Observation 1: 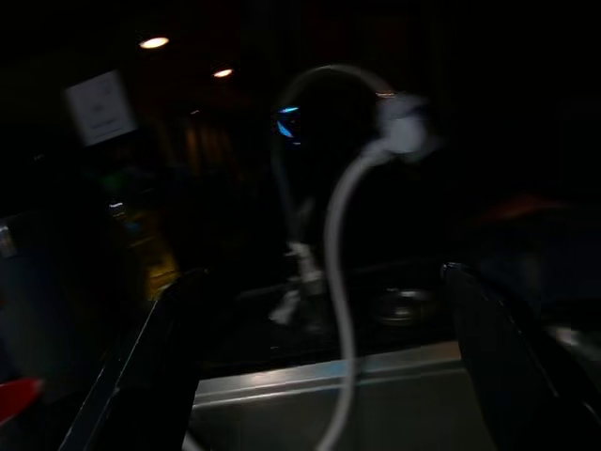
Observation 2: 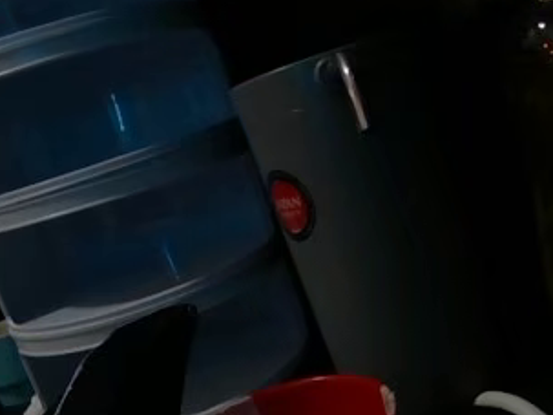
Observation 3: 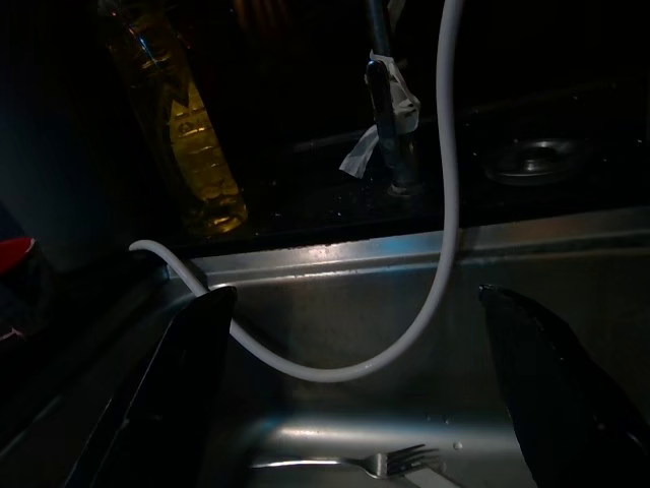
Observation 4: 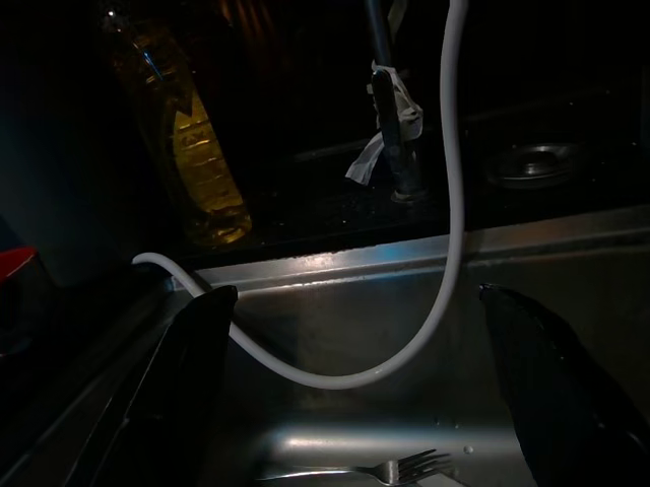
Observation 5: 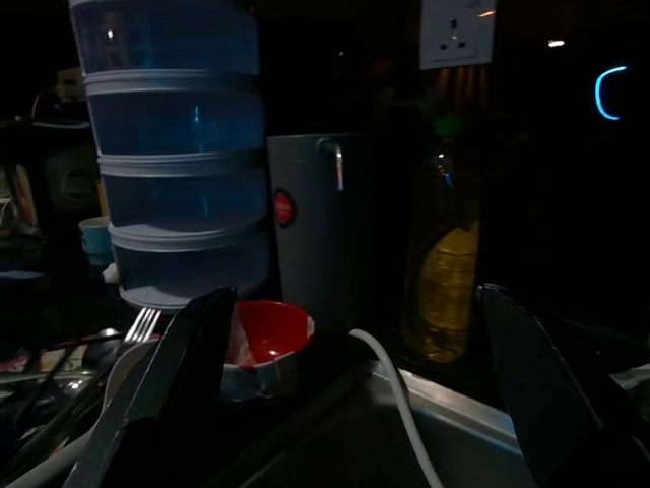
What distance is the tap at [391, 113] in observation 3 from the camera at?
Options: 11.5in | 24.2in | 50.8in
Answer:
11.5in
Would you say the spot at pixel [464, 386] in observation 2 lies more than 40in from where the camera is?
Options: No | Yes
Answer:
No
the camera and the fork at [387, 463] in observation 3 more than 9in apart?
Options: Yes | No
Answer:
Yes
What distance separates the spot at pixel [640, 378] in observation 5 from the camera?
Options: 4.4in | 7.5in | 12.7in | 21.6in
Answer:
12.7in
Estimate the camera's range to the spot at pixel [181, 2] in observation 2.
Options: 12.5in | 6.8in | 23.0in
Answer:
23.0in
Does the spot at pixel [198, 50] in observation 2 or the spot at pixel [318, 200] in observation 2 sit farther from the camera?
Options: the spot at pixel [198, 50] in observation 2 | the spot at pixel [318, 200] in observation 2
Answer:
the spot at pixel [198, 50] in observation 2
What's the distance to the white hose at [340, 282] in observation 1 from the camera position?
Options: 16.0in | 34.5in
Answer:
16.0in
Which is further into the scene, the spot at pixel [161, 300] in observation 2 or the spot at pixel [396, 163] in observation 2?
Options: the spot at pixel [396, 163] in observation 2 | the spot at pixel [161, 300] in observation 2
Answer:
the spot at pixel [161, 300] in observation 2
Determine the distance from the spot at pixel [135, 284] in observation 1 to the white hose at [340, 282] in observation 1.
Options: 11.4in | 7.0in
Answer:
11.4in
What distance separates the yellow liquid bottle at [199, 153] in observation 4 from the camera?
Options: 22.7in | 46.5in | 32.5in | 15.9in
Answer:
15.9in
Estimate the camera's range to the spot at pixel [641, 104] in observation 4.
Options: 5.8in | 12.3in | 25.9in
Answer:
12.3in
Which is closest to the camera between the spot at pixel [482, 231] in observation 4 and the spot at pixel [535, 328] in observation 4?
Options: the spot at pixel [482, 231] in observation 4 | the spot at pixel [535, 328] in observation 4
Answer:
the spot at pixel [535, 328] in observation 4
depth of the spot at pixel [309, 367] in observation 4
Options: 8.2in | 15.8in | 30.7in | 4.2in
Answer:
15.8in
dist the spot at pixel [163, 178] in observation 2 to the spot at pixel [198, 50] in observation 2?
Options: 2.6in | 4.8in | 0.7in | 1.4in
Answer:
4.8in
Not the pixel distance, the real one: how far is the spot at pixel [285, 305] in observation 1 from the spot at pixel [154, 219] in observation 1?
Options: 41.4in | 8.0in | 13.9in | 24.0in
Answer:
8.0in
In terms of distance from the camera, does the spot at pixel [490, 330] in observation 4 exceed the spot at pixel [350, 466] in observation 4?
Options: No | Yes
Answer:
No
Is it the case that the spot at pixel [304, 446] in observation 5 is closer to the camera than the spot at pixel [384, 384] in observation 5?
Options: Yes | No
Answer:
Yes
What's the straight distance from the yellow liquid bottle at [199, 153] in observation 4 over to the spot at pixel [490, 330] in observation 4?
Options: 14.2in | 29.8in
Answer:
14.2in
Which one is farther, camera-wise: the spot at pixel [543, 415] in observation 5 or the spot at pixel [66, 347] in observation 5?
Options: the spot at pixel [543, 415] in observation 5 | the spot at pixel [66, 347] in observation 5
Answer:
the spot at pixel [66, 347] in observation 5
